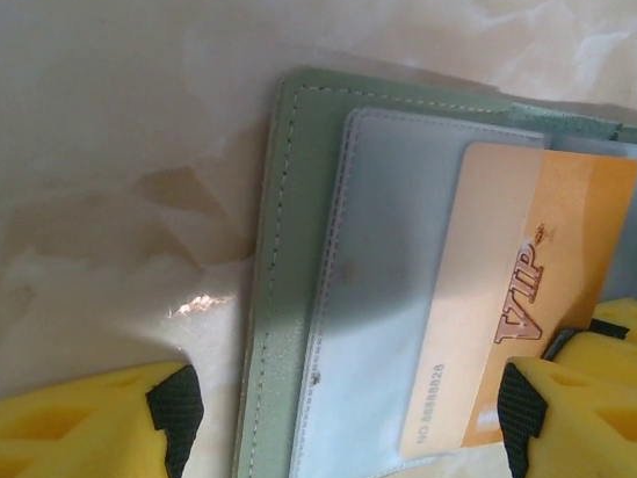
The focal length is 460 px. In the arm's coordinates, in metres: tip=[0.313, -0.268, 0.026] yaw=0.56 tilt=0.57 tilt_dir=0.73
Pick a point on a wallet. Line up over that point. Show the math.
Wallet: at (321, 412)
Where the gripper would land: (324, 354)
Offset right in the picture: about 0.000 m
Offset up in the picture: about -0.017 m
Picture right, in the arm's axes = (cos(yaw), sin(yaw)) = (cos(0.56), sin(0.56)) = (0.847, 0.531)
Picture up, in the arm's axes = (-sin(yaw), cos(yaw)) = (-0.531, 0.847)
Move = offset right * picture right + offset up * picture up = 0.000 * (0.847, 0.531) + (-0.017) * (-0.531, 0.847) = (0.009, -0.014) m
Goal = tip + move = (0.313, -0.268) + (0.009, -0.014) = (0.322, -0.282) m
Length of the move = sqrt(0.009^2 + (-0.014)^2) = 0.017 m
Lined up before moving (within 0.02 m)? 0.017 < 0.02, so yes
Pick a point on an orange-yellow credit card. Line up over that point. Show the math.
Orange-yellow credit card: at (538, 215)
Where the gripper would land: (324, 354)
Offset right in the picture: about 0.055 m
Offset up in the picture: about 0.025 m
Picture right, in the arm's axes = (cos(yaw), sin(yaw)) = (cos(0.56), sin(0.56)) = (0.847, 0.531)
Picture up, in the arm's axes = (-sin(yaw), cos(yaw)) = (-0.531, 0.847)
Move = offset right * picture right + offset up * picture up = 0.055 * (0.847, 0.531) + 0.025 * (-0.531, 0.847) = (0.033, 0.050) m
Goal = tip + move = (0.313, -0.268) + (0.033, 0.050) = (0.346, -0.218) m
Length of the move = sqrt(0.033^2 + 0.050^2) = 0.060 m
Lined up before moving (within 0.02 m)? 0.060 >= 0.02, so no
